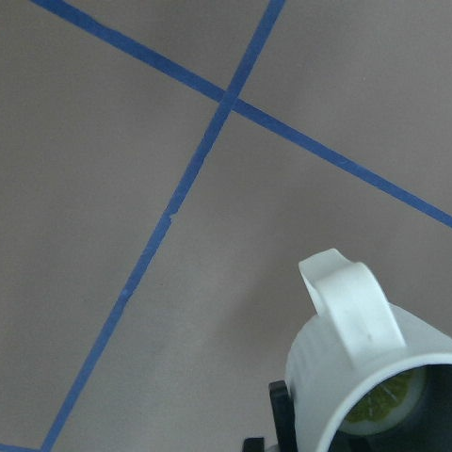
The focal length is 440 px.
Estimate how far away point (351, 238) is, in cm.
40.2
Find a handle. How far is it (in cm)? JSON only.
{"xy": [346, 292], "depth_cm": 15.7}
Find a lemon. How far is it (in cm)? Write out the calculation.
Position in the image: (385, 405)
Edges: (348, 434), (424, 376)
Apparent size = √((424 - 348)² + (434 - 376)²) = 96 px
Physical size ≈ 4.5 cm
Distance = focal length · physical size / apparent size = 440 · 4.5 / 96 = 20.6 cm
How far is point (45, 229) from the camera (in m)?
0.332
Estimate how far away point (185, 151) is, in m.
0.331
